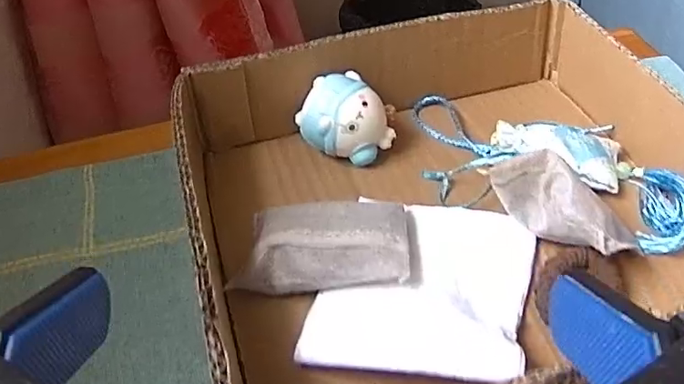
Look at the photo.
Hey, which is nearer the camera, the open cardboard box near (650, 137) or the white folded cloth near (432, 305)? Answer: It looks like the white folded cloth is nearer.
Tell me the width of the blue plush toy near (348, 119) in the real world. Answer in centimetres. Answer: About 5.6 cm across.
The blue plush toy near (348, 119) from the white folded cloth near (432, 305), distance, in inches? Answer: I'd say 4.8 in.
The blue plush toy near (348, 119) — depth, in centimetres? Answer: 37.0 cm, roughly.
